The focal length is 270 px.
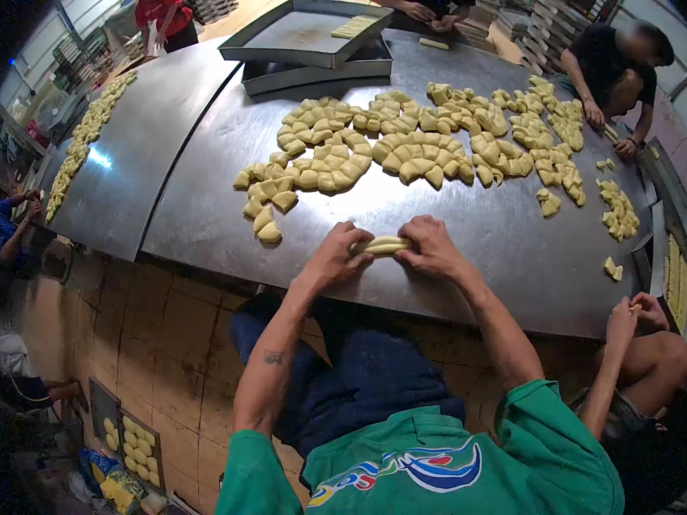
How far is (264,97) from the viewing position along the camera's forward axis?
0.60m

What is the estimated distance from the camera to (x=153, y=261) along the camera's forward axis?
1234 millimetres

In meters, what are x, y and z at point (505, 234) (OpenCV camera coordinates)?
(0.331, -0.050, 0.471)

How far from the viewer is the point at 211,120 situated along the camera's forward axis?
23.07 inches

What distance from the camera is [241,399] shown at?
0.31 meters

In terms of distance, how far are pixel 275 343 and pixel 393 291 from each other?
0.22 m

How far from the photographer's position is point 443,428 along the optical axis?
14.17 inches

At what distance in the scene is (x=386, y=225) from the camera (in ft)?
1.58

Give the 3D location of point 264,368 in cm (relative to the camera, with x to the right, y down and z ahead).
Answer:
(-11.2, 15.1, 33.1)

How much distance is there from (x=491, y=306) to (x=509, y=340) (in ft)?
0.19

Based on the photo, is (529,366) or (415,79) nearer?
(529,366)

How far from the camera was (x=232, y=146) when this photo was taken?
55.8cm

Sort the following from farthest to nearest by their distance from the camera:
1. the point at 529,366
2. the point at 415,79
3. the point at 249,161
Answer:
the point at 415,79
the point at 249,161
the point at 529,366

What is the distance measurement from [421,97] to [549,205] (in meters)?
0.42

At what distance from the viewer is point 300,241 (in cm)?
48.0

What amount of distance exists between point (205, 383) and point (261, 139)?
1.33m

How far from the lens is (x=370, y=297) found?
0.45m

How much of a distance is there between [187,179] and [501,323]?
71.0cm

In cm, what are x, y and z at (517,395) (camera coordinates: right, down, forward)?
(22.7, 18.2, 25.7)

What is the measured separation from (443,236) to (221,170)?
0.50m

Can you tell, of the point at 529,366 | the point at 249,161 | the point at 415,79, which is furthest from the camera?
the point at 415,79

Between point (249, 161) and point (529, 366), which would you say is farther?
point (249, 161)
